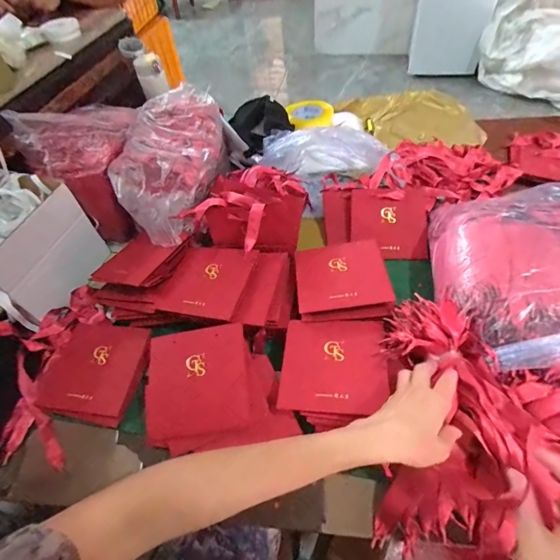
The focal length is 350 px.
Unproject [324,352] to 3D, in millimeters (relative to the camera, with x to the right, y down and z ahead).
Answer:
(62, 101, 491)

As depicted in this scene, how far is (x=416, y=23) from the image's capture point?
191.1 centimetres

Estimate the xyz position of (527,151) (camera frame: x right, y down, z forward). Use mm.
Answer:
(575, -299, 819)

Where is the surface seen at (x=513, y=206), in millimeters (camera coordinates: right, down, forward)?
(362, -114, 547)

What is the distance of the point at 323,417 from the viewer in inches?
17.41

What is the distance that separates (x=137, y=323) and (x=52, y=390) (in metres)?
0.156

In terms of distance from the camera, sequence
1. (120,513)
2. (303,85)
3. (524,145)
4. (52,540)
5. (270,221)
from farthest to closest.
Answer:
(303,85)
(524,145)
(270,221)
(120,513)
(52,540)

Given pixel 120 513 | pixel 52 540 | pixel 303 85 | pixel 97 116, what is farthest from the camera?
pixel 303 85

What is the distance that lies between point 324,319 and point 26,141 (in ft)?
1.915

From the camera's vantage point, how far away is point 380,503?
0.419 m

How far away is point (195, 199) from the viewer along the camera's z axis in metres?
0.597

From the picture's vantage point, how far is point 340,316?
0.519m

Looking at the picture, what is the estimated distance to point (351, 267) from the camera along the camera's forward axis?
56.1 cm

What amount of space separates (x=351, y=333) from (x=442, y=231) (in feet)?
0.807

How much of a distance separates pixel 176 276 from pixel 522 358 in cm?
51.4

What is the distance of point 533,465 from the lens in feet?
1.233

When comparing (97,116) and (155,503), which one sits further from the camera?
(97,116)

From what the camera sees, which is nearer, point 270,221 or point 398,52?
point 270,221

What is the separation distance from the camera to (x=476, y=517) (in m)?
0.376

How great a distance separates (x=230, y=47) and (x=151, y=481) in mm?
2796

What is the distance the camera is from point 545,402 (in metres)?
0.413

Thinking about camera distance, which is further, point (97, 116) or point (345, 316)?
point (97, 116)

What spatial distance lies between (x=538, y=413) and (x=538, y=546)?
158mm
